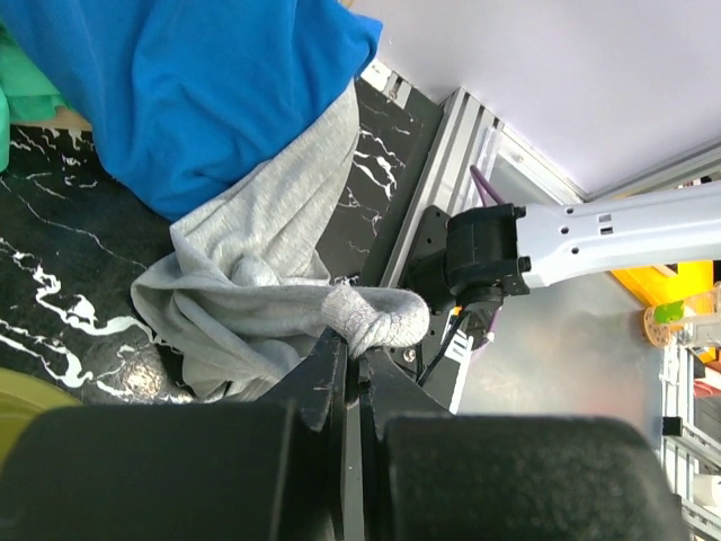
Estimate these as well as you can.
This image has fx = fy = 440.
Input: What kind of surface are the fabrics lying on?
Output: A black surface with white marble veining
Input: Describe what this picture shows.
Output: A gripper pinches a piece of grey fabric beside a blue one on a dark tabletop, with a white and black robot arm to the right.
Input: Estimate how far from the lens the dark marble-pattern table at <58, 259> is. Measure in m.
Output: Roughly 0.342 m from the viewpoint.
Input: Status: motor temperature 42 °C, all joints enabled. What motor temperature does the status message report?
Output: The motor temperature is 42 °C.
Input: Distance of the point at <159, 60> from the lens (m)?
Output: Estimated at 0.319 m.
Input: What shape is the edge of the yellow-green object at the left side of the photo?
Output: Curved and rounded
